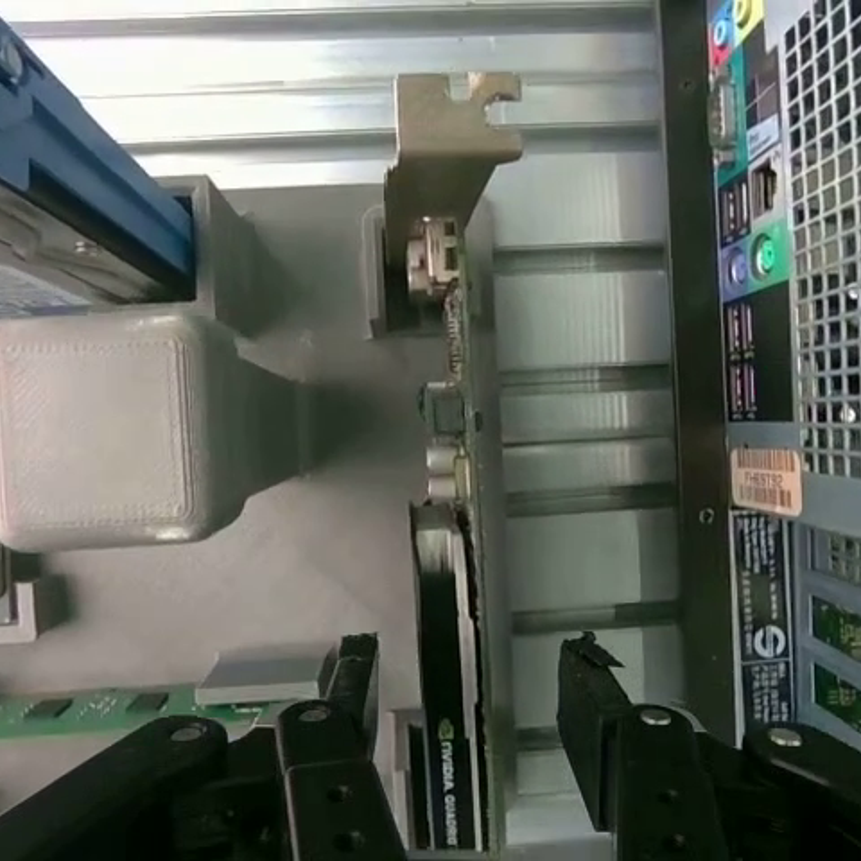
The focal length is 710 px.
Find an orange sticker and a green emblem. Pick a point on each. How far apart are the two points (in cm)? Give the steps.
Orange sticker: at (768, 487), depth ≈ 19.5 cm
Green emblem: at (445, 729), depth ≈ 15.3 cm
Gap across the image ≈ 10.3 cm
Depth gap = 19.5 − 15.3 = 4.2 cm
Distance = √(gap across the image² + depth gap²) = √(10.3² + 4.2²) = 11.1 cm
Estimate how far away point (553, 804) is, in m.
0.240
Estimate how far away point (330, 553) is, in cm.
23.0
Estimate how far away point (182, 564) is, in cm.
22.6
